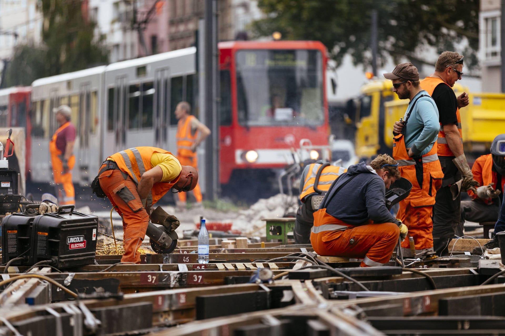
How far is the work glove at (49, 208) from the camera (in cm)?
1507.8
